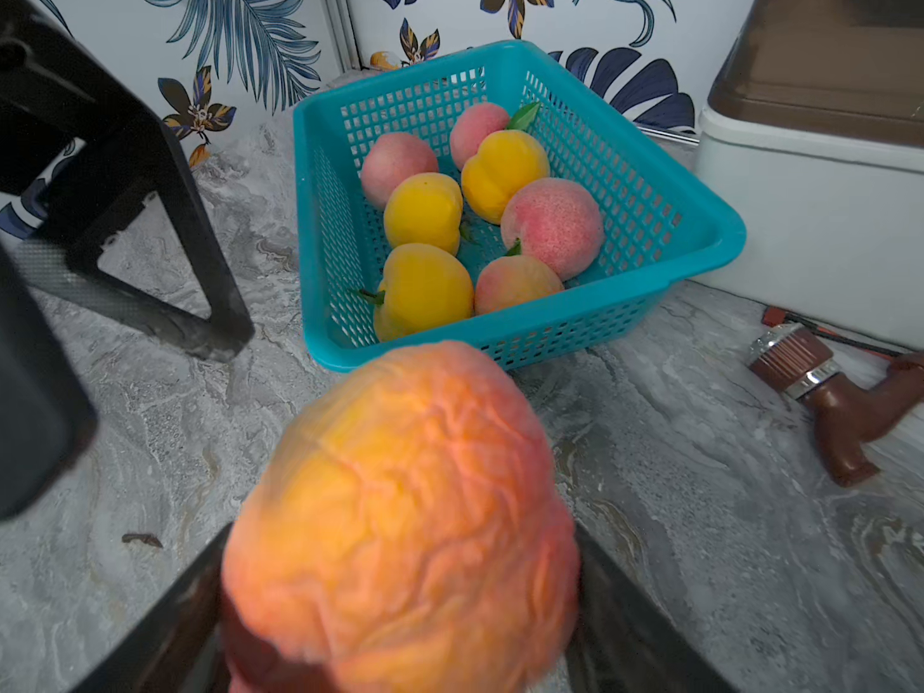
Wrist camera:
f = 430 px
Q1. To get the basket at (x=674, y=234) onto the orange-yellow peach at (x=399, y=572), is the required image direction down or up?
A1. Down.

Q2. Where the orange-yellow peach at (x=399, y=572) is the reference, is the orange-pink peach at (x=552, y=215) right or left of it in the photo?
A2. Right.

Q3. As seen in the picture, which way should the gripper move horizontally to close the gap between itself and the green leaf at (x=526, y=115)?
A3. Right.

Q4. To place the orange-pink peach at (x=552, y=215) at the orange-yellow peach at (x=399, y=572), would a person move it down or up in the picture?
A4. Down.

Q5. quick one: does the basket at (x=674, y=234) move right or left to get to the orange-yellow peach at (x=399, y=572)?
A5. Left.

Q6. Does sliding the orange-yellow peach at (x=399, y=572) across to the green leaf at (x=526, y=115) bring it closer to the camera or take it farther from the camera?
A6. Farther.

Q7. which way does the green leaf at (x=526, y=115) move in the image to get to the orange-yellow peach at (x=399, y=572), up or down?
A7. Down.

